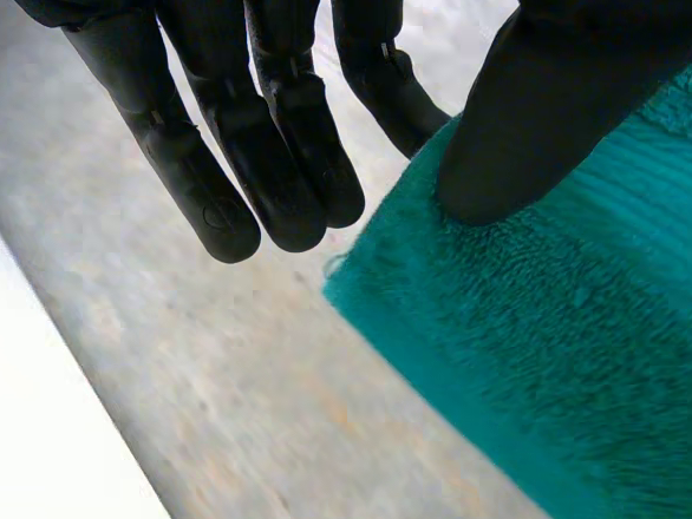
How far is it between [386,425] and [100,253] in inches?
17.92

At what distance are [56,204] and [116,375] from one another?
0.279m

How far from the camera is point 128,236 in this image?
645 mm

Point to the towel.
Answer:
[560,372]

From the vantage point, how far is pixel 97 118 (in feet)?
2.299

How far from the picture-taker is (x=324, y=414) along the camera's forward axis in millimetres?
531

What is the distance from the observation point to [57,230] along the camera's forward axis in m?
0.673

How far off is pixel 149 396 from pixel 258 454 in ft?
0.534

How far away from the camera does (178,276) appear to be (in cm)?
61.4

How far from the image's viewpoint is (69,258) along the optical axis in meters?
0.659

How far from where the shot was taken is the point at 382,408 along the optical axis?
1.694ft

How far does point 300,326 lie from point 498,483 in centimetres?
27.0

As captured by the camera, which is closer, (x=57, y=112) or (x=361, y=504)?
(x=361, y=504)

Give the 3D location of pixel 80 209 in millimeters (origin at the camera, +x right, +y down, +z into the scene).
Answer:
(-386, -73, 672)

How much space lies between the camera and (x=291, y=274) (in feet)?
1.894

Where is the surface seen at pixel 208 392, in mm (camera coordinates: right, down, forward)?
(-169, 163, 570)
